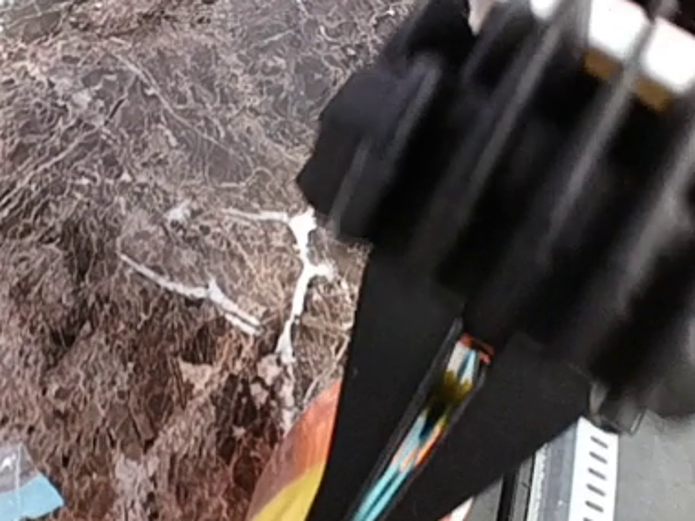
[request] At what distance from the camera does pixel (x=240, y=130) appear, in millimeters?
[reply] 338 millimeters from the camera.
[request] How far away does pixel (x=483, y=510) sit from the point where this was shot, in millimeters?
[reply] Estimated at 291 millimeters.
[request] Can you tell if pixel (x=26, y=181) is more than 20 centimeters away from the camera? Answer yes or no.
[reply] Yes.
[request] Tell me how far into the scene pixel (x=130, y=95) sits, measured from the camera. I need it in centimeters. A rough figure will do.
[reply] 31 centimeters.
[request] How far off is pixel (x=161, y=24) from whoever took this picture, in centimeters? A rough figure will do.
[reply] Roughly 35 centimeters.
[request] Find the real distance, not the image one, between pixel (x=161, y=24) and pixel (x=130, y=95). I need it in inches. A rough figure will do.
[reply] Just about 3 inches.
